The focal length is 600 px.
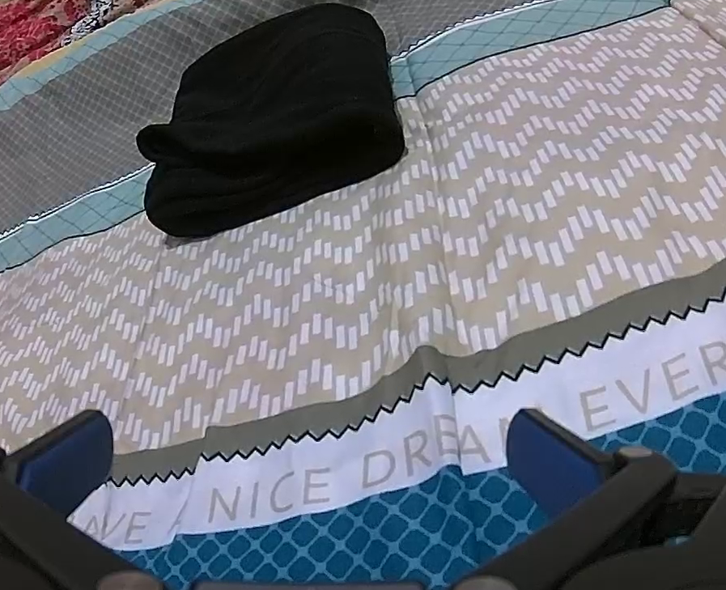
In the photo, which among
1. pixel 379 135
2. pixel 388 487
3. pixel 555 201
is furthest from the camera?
pixel 379 135

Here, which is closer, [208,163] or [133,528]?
[133,528]

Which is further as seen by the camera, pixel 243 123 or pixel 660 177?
pixel 243 123

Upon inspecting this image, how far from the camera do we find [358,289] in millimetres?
342

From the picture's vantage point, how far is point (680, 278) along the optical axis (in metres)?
0.246

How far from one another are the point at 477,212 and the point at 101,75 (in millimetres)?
568

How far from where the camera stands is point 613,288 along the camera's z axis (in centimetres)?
25.9

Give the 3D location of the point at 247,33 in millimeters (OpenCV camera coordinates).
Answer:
(-106, -244, 525)

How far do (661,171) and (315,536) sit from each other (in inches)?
9.89

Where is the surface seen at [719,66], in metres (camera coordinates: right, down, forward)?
(0.239, -0.146, 0.332)

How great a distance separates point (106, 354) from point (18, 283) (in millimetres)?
218

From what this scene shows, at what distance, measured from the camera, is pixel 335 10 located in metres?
0.503

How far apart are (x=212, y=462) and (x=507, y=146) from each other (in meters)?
0.253

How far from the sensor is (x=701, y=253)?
25.0cm

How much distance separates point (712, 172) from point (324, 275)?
0.758 feet

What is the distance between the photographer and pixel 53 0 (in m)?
0.952

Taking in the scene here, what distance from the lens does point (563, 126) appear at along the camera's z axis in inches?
14.02

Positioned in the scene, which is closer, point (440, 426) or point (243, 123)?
point (440, 426)

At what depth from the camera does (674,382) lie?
0.217 metres

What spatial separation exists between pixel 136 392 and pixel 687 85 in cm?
40.0

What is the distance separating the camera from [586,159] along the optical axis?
32.4 centimetres

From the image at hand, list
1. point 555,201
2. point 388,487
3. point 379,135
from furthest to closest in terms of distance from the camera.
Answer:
1. point 379,135
2. point 555,201
3. point 388,487

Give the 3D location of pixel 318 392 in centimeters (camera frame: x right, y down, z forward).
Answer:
(-2.2, 4.8, 29.9)
